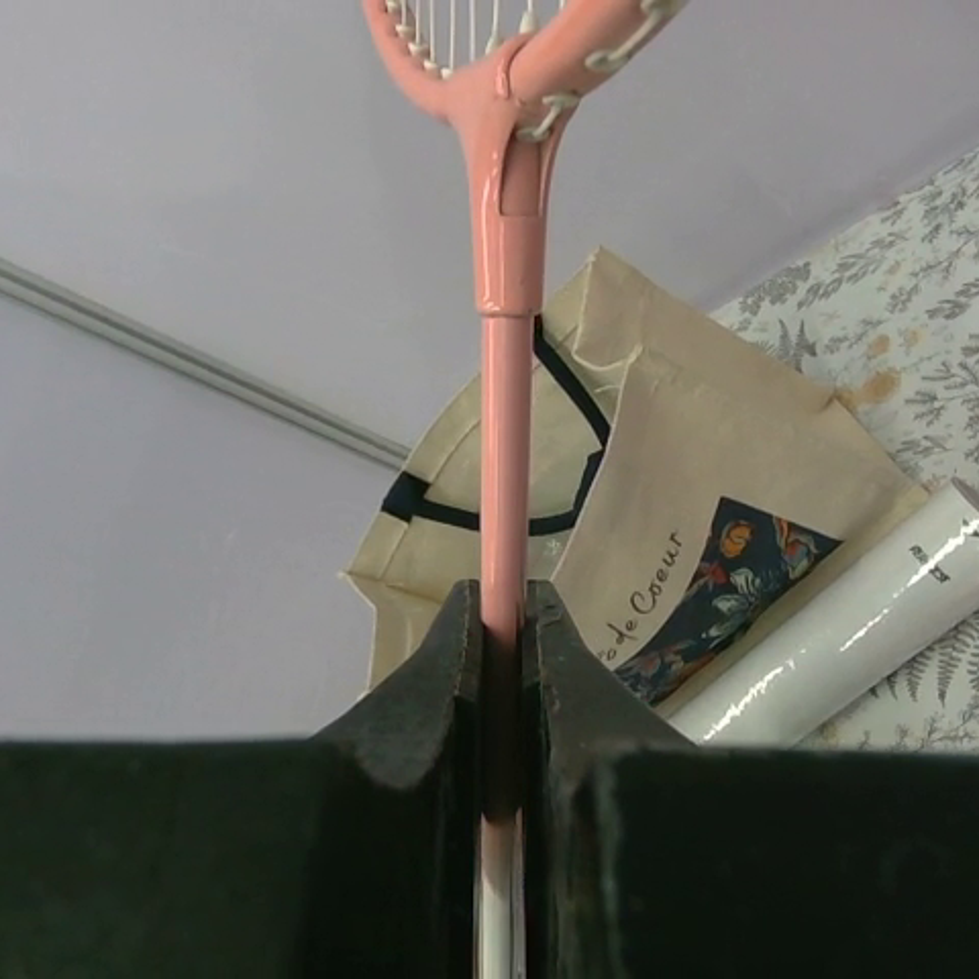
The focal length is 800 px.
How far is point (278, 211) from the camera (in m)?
0.780
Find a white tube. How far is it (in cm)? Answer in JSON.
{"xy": [953, 555], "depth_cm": 43.9}
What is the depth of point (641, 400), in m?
0.424
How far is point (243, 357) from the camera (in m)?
1.003
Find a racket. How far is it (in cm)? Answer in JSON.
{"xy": [498, 70], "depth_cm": 9.0}
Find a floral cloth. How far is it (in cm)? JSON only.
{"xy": [965, 317], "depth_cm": 56.1}
